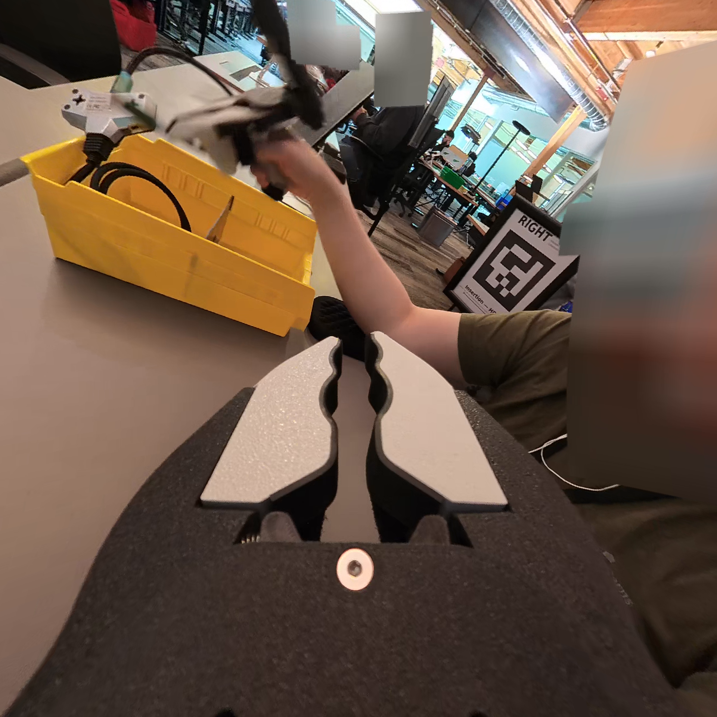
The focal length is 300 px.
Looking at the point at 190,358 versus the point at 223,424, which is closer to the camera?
the point at 223,424

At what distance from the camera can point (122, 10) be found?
2942 mm

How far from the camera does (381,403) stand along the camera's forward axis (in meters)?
0.097

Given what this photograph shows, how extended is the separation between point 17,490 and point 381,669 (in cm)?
28.7

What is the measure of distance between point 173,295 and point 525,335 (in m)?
0.476

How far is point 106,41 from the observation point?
1045mm

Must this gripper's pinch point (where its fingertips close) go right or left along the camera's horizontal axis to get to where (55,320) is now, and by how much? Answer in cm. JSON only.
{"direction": "left", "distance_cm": 28.9}

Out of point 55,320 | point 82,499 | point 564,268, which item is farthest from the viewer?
point 564,268

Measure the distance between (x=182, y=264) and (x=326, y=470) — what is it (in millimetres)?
358

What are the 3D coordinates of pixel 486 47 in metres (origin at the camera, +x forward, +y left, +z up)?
(4.661, -1.987, 4.817)

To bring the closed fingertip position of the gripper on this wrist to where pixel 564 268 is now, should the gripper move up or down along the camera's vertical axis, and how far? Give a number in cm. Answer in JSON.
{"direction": "up", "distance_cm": 19.8}

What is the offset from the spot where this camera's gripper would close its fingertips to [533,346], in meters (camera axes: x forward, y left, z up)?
(0.279, -0.247, 0.008)

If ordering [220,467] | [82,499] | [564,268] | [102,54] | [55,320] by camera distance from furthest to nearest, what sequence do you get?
[102,54] → [564,268] → [55,320] → [82,499] → [220,467]

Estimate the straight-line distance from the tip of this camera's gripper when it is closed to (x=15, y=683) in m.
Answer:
0.252

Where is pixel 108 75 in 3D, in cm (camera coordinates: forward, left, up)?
(108.4, 90.0, 102.1)

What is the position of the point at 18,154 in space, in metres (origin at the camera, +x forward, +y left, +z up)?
(0.405, 0.457, 0.274)

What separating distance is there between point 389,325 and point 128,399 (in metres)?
0.368

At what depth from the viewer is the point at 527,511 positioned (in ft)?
0.204

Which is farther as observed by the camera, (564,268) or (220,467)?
(564,268)

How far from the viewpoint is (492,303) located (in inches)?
32.60

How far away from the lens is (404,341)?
0.515 meters

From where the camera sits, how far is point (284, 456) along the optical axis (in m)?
0.073

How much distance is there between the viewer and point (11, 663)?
0.160 metres

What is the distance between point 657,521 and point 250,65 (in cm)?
292.5

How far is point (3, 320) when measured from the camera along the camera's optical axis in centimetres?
26.5

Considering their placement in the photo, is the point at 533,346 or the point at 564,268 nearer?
the point at 533,346

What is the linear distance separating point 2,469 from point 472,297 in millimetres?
912
